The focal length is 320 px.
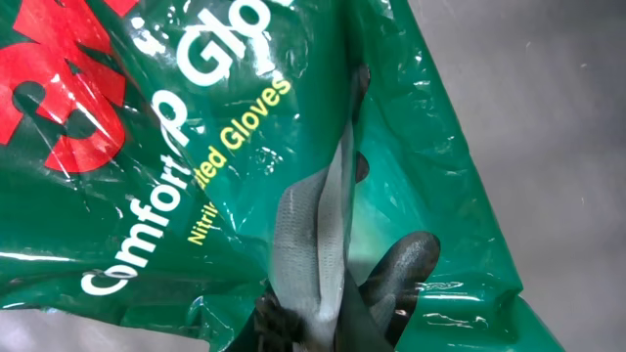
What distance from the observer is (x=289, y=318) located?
0.249 feet

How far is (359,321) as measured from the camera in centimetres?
6.8

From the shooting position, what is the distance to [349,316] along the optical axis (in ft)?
0.23

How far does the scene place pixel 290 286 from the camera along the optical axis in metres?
0.08

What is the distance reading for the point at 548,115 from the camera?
4.73 inches

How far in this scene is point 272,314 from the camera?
72 millimetres
